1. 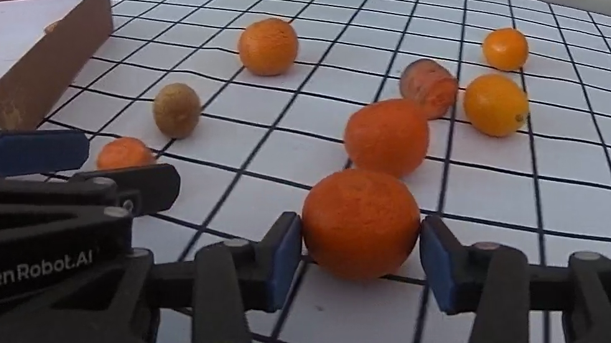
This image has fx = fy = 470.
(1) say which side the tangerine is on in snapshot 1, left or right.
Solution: right
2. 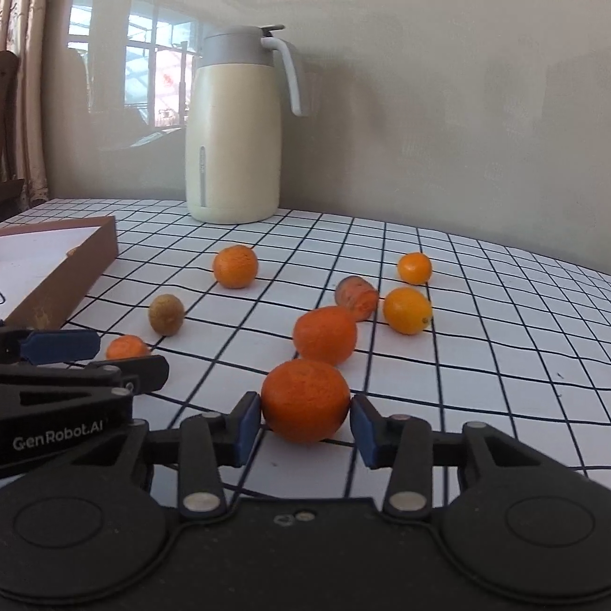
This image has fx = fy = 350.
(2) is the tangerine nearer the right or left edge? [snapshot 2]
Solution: right
